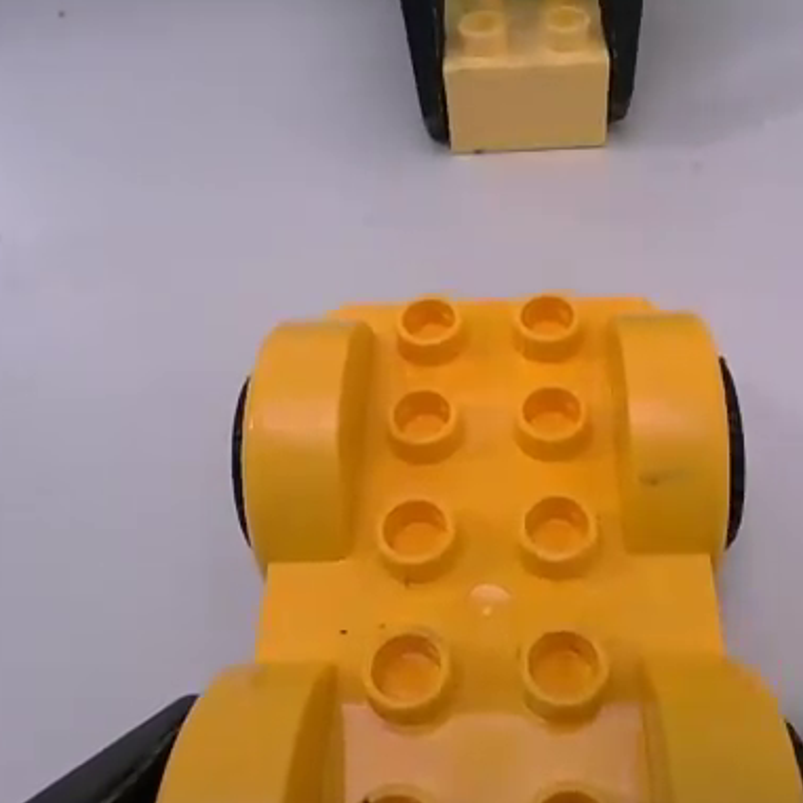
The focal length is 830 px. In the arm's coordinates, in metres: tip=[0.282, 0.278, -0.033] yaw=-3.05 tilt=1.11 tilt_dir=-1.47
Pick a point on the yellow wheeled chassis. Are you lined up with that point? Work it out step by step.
Yellow wheeled chassis: pixel (494, 553)
Spot straight below the gripper: (516, 740)
Error right in the picture ≈ -0.003 m
Error up in the picture ≈ 0.016 m
Picture right, in the arm's axes = (cos(yaw), sin(yaw)) = (cos(-3.05), sin(-3.05)) = (-0.996, -0.091)
Picture up, in the arm's axes = (-sin(yaw), cos(yaw)) = (0.091, -0.996)
Move = error right × picture right + error up × picture up = -0.003 × (-0.996, -0.091) + 0.016 × (0.091, -0.996) = (0.004, -0.016) m
Goal = tip + move = (0.282, 0.278) + (0.004, -0.016) = (0.286, 0.262) m
Distance to move = √(0.004² + (-0.016)²) = 0.016 m
Lined up (within 0.02 m)? 0.016 < 0.02, so yes
